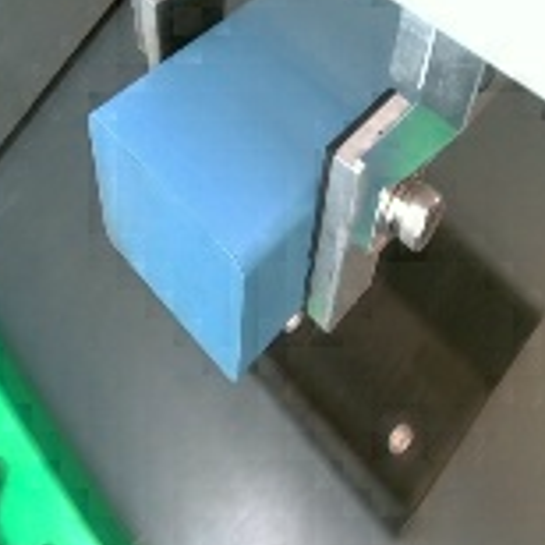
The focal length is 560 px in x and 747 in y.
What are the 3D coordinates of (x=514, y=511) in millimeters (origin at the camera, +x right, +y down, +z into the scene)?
(120, 89, 281)

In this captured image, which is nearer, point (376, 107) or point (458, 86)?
point (458, 86)

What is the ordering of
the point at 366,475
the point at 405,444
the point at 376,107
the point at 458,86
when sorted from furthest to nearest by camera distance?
1. the point at 405,444
2. the point at 366,475
3. the point at 376,107
4. the point at 458,86

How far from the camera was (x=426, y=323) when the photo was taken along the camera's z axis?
307mm

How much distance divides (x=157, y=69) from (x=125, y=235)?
3.3cm

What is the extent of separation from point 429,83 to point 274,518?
0.738 feet

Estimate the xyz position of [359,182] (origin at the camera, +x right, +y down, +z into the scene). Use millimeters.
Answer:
(17, -13, 111)

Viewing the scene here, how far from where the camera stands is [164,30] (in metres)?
0.143

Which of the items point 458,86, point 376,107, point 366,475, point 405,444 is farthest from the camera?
point 405,444

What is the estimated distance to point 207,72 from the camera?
14.0cm

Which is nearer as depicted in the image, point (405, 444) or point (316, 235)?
point (316, 235)

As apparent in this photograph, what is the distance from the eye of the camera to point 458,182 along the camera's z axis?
0.334 meters

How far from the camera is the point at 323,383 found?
30.6cm

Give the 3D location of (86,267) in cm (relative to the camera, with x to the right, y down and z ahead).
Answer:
(-12.3, -0.3, 35.8)

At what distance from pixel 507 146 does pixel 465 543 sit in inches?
6.68

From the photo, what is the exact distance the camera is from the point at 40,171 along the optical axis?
1.264 feet

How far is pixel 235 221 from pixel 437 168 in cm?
25.0

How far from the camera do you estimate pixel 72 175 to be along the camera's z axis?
0.380m

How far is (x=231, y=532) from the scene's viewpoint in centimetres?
29.8

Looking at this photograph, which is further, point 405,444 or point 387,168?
point 405,444

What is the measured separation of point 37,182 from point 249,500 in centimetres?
22.6

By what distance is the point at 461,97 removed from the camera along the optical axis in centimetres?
10.7
